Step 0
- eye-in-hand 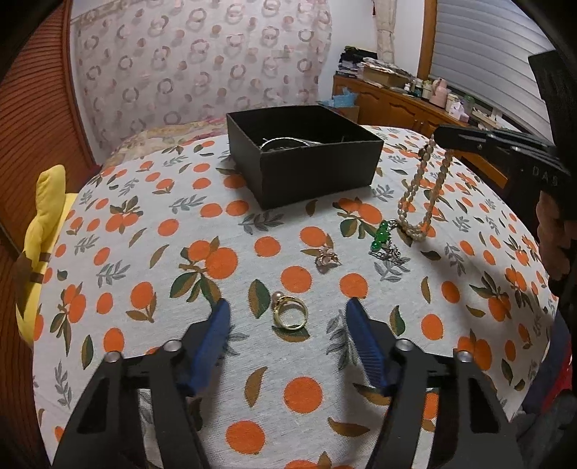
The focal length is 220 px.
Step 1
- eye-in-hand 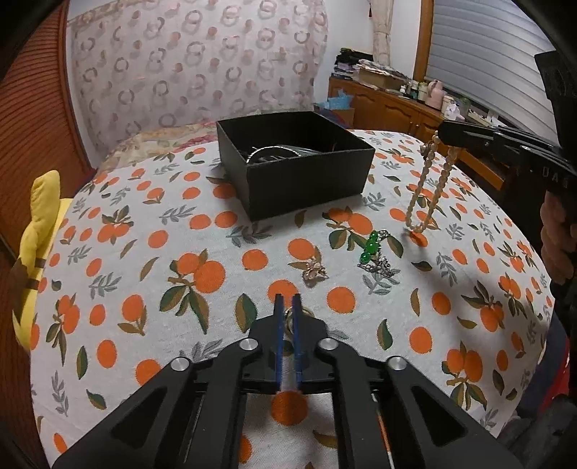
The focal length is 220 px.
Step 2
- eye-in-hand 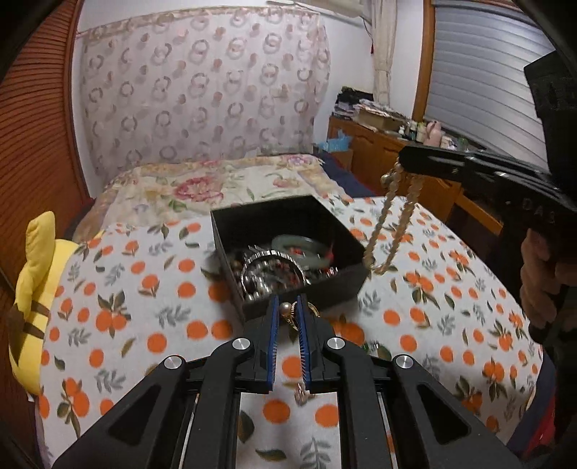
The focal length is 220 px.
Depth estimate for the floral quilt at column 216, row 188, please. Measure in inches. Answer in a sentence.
The picture puts the floral quilt at column 216, row 188 at a depth of 39.8 in.
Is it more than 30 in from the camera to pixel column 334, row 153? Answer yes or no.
Yes
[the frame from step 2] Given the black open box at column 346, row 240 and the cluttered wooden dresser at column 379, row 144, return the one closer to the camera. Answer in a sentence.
From the camera's viewpoint, the closer of the black open box at column 346, row 240 and the cluttered wooden dresser at column 379, row 144 is the black open box.
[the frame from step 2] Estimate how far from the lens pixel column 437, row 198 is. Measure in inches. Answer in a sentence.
In camera coordinates, pixel column 437, row 198 has a depth of 46.5 in.
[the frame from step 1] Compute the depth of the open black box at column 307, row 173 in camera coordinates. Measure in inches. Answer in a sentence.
Seen from the camera, the open black box at column 307, row 173 lies at a depth of 7.0 in.
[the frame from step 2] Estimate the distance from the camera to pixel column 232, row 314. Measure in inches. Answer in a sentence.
Pixel column 232, row 314 sits 8.0 in from the camera.
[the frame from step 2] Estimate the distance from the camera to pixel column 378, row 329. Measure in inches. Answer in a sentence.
The distance between the camera and pixel column 378, row 329 comes out to 7.9 in.
